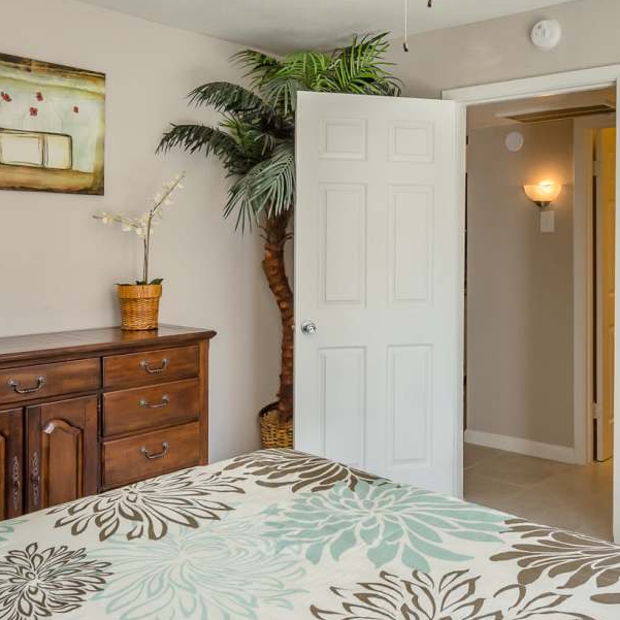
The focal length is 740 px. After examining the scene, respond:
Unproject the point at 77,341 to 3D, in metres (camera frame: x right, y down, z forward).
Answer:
(-0.96, 0.13, 3.13)

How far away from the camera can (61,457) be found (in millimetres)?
2973

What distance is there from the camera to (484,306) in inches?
206

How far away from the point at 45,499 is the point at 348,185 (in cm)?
193

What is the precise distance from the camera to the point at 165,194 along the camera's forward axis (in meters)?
3.73

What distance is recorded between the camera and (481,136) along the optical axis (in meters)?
5.17

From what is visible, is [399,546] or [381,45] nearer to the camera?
[399,546]

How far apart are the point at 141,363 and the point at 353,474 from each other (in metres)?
1.46

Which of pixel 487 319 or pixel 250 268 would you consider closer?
pixel 250 268

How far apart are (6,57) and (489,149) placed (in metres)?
3.27

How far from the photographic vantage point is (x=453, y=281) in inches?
150

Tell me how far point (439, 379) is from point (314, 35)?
1.97 meters

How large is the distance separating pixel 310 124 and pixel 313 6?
1.85 ft

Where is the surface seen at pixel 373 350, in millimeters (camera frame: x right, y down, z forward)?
(322, 195, 3723)

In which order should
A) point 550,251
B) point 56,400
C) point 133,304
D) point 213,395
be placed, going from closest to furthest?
point 56,400
point 133,304
point 213,395
point 550,251

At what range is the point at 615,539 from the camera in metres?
3.37

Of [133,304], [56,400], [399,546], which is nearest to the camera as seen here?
[399,546]

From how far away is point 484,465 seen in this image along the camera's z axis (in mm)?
4759

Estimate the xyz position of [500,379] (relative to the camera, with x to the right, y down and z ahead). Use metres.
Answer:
(1.33, 0.47, 5.18)

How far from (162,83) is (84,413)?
5.84 ft

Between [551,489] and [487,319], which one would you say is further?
[487,319]

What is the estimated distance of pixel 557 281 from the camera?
4845mm

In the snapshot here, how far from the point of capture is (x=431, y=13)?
354 centimetres
